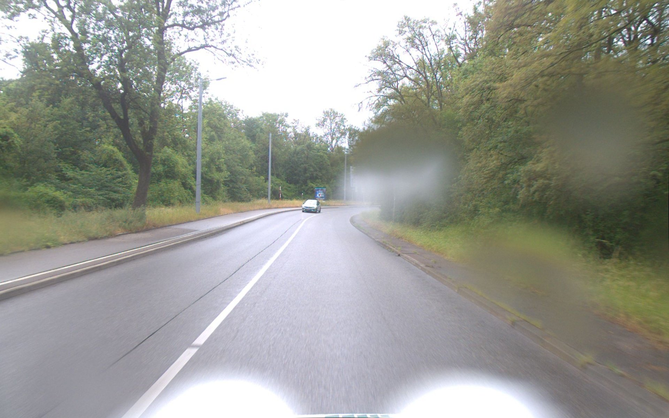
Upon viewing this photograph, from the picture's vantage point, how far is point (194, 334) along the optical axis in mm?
6654

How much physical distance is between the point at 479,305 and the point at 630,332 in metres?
2.67

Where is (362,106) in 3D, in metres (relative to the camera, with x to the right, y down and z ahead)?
(1.53, -6.45, 38.16)

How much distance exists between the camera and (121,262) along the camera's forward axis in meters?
13.7

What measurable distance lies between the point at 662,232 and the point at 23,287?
51.4 ft

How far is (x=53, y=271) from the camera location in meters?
11.4

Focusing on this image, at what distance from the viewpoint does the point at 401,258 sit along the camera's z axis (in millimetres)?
17545

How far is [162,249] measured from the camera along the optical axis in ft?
56.9

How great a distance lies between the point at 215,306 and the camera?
8466 millimetres

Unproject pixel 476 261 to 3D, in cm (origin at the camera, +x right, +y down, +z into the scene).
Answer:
(364, 144, 1508)

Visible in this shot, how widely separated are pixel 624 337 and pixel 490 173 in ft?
38.7

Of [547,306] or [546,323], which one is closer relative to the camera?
[546,323]

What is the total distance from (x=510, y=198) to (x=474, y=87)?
3.76 metres

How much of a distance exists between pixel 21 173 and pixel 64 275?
2879 centimetres

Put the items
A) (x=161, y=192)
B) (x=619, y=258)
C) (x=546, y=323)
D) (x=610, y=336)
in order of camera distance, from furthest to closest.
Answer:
(x=161, y=192) > (x=619, y=258) > (x=546, y=323) > (x=610, y=336)

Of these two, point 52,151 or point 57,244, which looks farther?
point 52,151

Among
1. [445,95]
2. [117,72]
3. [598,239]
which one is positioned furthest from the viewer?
[445,95]

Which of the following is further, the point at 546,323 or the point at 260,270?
the point at 260,270

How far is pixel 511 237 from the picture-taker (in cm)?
1715

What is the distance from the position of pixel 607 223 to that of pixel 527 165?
2.80 metres

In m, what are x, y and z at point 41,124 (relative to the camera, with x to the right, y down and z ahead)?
(-19.97, -5.17, 37.70)

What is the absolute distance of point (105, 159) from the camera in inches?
1436

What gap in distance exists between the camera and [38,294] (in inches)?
368
